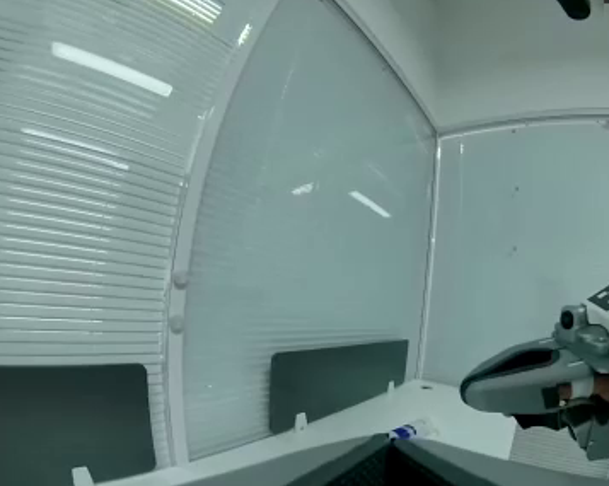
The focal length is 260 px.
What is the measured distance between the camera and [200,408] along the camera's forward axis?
1.230 ft

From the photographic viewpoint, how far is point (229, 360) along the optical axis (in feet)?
1.36

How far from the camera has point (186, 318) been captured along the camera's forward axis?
1.251ft

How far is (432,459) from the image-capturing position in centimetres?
5.9

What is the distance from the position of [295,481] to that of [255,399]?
1.430ft

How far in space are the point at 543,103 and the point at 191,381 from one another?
4.622ft

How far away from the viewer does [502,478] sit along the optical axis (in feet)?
0.13

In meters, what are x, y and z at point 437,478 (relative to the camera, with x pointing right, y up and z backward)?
(0.036, -0.070, -0.049)

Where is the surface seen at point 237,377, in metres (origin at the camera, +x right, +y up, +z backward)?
(-0.127, -0.225, -0.421)

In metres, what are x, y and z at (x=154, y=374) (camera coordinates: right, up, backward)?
(-0.240, -0.180, -0.358)

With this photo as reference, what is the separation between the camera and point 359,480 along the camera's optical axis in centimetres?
6.2

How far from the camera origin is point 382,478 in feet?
0.23

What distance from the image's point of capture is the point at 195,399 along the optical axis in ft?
1.23

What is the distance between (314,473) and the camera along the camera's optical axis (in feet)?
0.20
